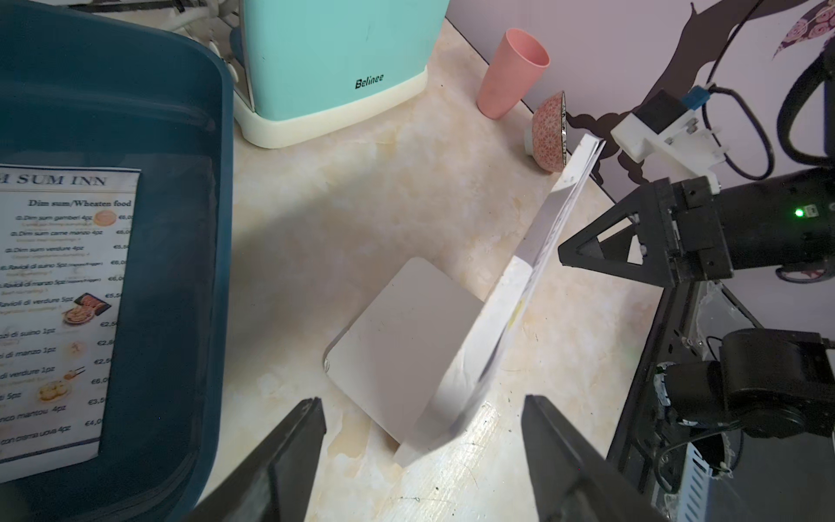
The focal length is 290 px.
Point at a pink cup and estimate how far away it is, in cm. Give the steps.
Pixel: (517, 68)
Opposite edges: (490, 63), (529, 89)
Size in the image = sqrt((529 - 490)**2 + (89 - 63)**2) = 47 px
Actual size ~ 6.9 cm
Depth = focal length * actual size / size in the image = 290 * 6.9 / 47 = 42.6 cm
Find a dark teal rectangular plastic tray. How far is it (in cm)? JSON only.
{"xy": [117, 95], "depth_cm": 25.1}
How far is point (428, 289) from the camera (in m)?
0.328
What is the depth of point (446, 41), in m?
0.557
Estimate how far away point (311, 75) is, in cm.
28.1
